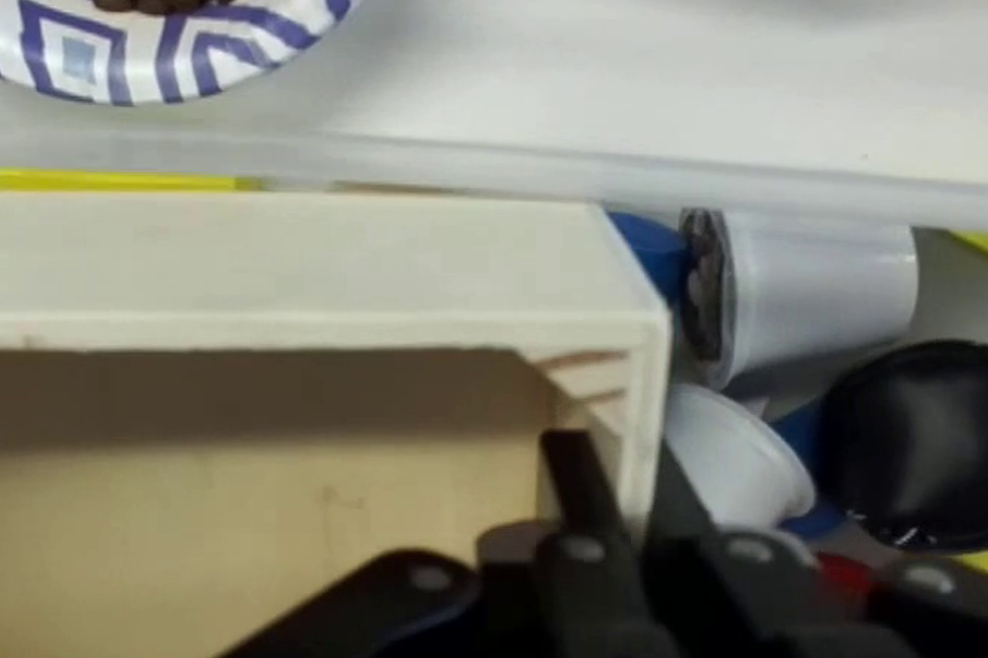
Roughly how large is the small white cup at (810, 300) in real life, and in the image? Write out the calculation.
Real size: about 5.2 cm
Opposite edges: (691, 300), (914, 300)
Size in the image = 914 - 691 = 223 px
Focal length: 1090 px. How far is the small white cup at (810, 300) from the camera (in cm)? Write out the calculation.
Depth = focal length * real size / size in the image = 1090 * 5.2 / 223 = 25.4 cm
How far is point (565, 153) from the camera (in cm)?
28.5
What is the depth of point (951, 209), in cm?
26.7
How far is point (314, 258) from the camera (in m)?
0.164
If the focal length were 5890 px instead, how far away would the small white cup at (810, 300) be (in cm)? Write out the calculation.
Depth = focal length * real size / size in the image = 5890 * 5.2 / 223 = 137.3 cm
